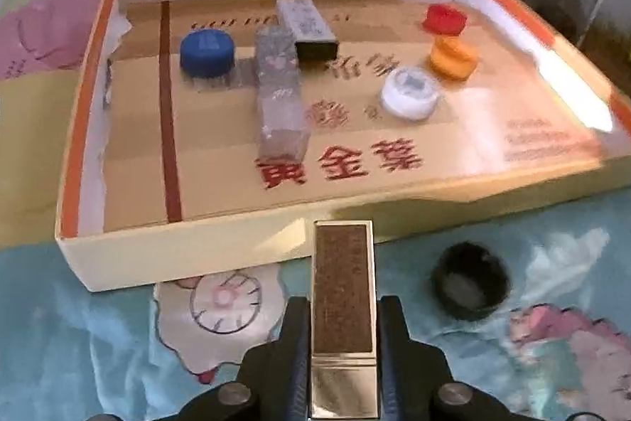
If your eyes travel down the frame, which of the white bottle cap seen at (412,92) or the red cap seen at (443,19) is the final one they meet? the white bottle cap
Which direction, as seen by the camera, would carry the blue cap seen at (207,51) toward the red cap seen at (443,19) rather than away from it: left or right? right
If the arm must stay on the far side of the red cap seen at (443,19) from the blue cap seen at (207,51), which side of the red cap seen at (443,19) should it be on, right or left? right
